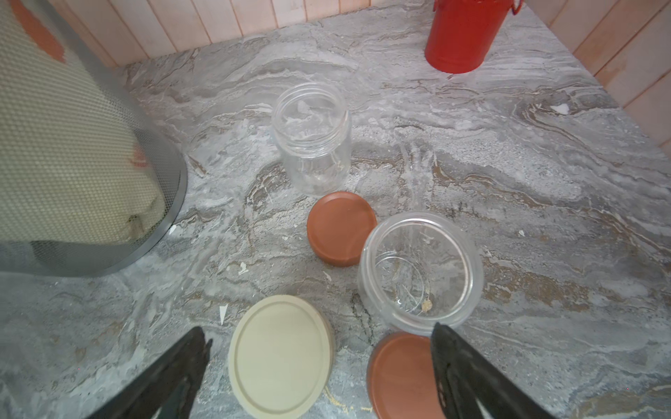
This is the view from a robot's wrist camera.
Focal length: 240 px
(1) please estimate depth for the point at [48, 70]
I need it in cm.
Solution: 19.1
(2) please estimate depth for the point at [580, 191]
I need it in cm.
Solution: 27.6
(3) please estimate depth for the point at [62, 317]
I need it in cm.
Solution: 29.0
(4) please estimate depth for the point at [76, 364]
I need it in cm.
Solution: 26.6
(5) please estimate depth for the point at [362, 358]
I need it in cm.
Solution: 23.6
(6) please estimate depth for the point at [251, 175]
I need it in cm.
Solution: 34.0
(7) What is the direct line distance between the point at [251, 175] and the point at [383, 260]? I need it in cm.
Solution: 21.1
